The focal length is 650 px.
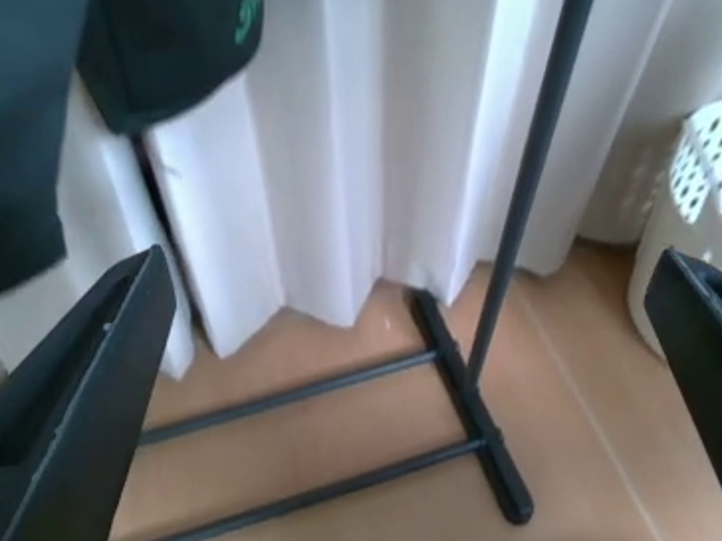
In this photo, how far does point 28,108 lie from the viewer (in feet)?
1.162

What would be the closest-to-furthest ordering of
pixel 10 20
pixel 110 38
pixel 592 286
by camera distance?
pixel 10 20 → pixel 110 38 → pixel 592 286

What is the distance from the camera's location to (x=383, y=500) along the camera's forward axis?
940mm

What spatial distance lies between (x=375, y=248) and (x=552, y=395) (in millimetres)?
376

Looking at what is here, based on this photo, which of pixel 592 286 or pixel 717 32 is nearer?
pixel 717 32

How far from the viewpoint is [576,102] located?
2.941 ft

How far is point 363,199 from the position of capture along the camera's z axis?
909 millimetres

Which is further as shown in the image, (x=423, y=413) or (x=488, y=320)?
(x=423, y=413)

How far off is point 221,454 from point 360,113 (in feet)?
1.792

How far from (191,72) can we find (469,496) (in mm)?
714

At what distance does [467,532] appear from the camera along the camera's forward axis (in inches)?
35.93

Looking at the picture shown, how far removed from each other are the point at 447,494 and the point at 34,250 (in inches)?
28.68

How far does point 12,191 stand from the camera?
362 millimetres

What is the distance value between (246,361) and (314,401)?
0.133m

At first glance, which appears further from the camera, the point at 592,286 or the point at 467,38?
the point at 592,286

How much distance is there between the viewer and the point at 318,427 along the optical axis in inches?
39.71

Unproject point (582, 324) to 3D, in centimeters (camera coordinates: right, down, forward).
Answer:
(38.9, 9.6, 114.0)

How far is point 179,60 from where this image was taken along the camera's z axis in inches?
19.49

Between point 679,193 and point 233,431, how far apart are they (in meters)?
0.743

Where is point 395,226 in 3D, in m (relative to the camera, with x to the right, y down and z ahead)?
(0.054, -0.067, 1.032)

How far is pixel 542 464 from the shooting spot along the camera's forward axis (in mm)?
977

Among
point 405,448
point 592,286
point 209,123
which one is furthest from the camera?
point 592,286

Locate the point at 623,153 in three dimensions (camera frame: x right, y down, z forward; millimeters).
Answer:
(428, -189, 1064)
